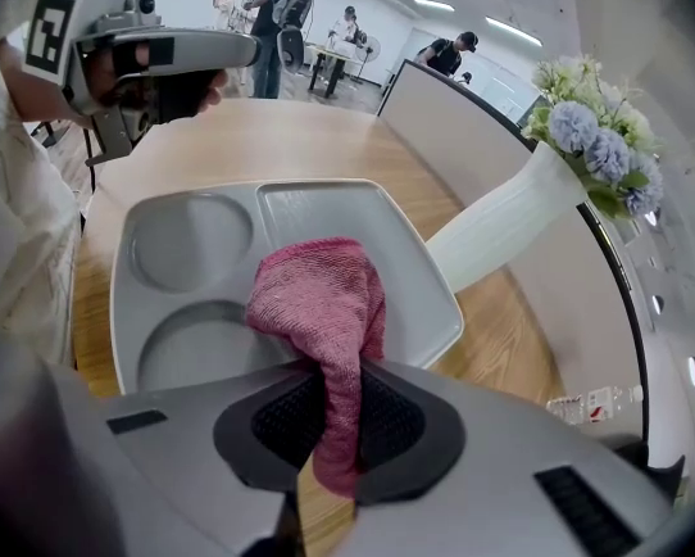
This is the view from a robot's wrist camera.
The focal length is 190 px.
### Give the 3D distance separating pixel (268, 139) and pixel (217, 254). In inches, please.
13.2 inches

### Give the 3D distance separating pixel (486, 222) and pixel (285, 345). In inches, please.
9.0 inches

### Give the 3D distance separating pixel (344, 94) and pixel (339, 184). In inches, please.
167.6 inches

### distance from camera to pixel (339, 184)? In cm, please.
19.5 centimetres

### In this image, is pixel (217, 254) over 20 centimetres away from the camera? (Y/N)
N

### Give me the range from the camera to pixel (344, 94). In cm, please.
277.7 centimetres

